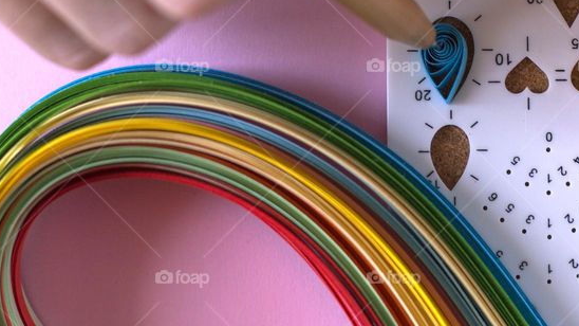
Depth of the curled paper strip bundle at <449, 57> from the viewer?
Options: 26.7 cm | 51.8 cm
26.7 cm
Give me the depth of the spot at <230, 179>.
Options: 26.8 cm | 14.4 cm
26.8 cm
Which has the larger depth value, the spot at <567, 299> or the spot at <87, 7>?
Options: the spot at <87, 7> | the spot at <567, 299>
the spot at <567, 299>
